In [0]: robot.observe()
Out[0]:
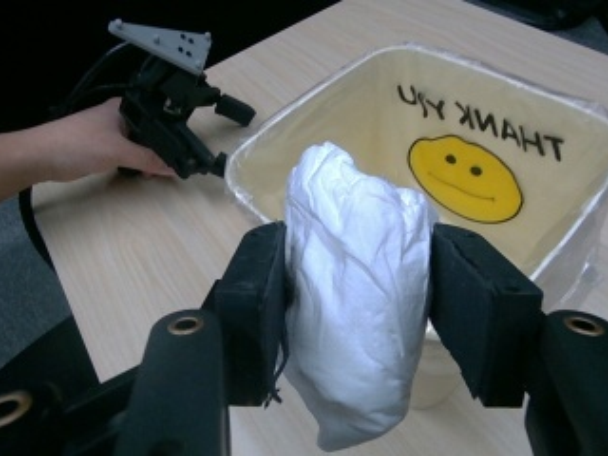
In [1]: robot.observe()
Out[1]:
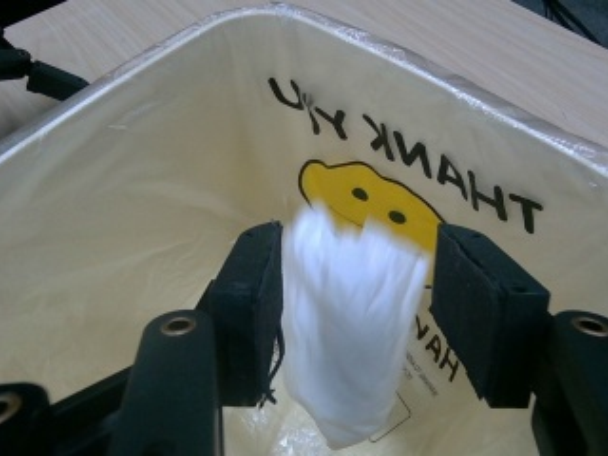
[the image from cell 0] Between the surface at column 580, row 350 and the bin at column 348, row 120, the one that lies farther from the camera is the bin at column 348, row 120.
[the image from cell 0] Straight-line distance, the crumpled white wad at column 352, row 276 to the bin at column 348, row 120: 20.8 centimetres.
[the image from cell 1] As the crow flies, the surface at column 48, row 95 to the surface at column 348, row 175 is 25.4 centimetres.
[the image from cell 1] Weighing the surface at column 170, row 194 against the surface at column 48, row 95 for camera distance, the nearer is the surface at column 170, row 194.
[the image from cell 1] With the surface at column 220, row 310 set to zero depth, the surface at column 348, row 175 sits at 11.4 centimetres.
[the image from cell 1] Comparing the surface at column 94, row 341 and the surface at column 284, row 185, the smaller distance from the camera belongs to the surface at column 94, row 341.
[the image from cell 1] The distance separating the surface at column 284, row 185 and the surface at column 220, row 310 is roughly 15.2 centimetres.
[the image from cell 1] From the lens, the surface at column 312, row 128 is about 17.5 centimetres away.
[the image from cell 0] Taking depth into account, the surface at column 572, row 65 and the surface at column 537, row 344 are 49.7 centimetres apart.
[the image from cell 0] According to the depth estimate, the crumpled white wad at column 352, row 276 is 8.8 centimetres from the camera.
